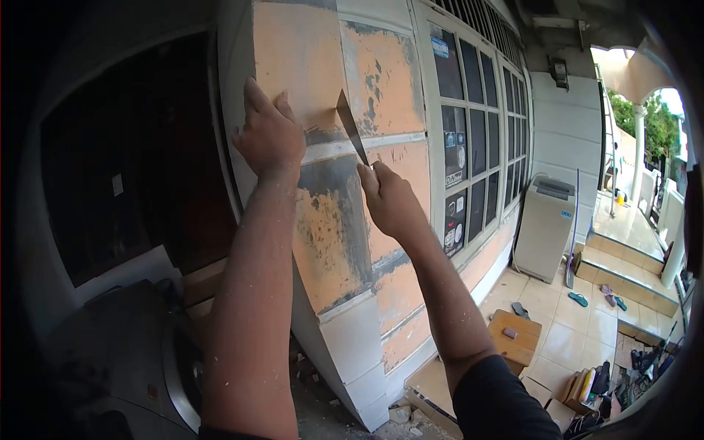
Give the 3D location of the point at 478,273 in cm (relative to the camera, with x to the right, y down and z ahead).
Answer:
(74.8, 33.5, 125.1)

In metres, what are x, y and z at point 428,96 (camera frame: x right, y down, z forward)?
(0.210, -0.378, 0.585)

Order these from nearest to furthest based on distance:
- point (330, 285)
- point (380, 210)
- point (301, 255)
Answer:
point (380, 210) → point (301, 255) → point (330, 285)

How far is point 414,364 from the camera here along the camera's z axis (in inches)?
40.49

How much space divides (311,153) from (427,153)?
41.0 centimetres

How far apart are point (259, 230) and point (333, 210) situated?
196mm

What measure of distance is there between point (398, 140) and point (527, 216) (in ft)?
5.73

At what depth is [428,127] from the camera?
24.30 inches

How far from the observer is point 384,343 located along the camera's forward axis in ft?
2.57

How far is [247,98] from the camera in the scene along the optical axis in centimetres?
26.2

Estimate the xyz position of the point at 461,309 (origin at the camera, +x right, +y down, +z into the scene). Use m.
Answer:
(0.150, 0.131, 0.288)

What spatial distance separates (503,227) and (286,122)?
5.398ft

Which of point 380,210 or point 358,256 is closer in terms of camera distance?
point 380,210

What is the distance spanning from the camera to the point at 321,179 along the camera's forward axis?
369 millimetres

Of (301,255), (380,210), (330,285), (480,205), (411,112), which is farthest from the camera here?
(480,205)

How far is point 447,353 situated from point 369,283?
0.812ft

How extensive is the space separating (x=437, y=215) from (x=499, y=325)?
0.68 meters

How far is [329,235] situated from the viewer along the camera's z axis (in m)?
0.41

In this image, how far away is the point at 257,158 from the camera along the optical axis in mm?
270

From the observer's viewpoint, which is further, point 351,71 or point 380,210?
point 351,71

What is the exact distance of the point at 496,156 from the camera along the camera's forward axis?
1.07 metres

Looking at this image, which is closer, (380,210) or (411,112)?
(380,210)

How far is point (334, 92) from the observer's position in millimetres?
333
